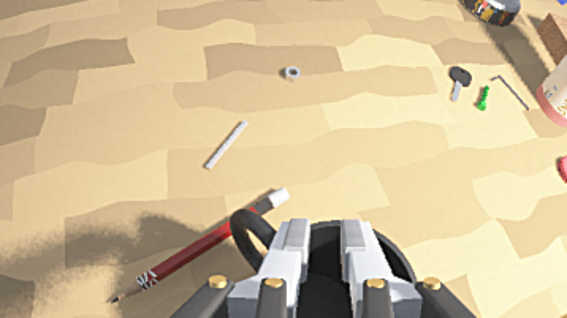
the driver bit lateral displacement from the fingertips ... 7.6 cm to the left.
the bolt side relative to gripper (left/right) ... Right.
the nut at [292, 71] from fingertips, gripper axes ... 3.0 cm to the left / 7.5 cm up / 21.4 cm forward.
